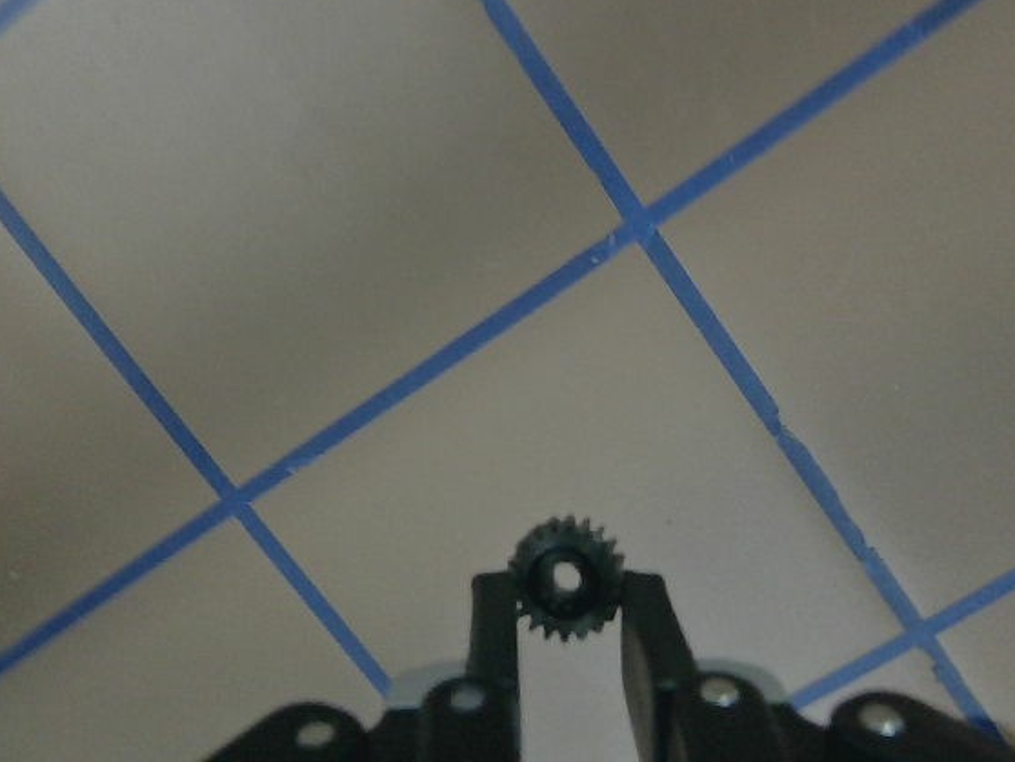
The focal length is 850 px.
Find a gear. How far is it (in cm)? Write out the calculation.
Location: (564, 566)
Edges: (556, 520), (582, 637)
Size in pixels = sqrt((582 - 556)**2 + (637 - 520)**2) = 120 px
Physical size ~ 2.2 cm
Distance = focal length * physical size / size in pixels = 850 * 2.2 / 120 = 15.6 cm
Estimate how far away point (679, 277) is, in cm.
38.0
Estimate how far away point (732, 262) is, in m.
0.377
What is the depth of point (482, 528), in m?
0.415
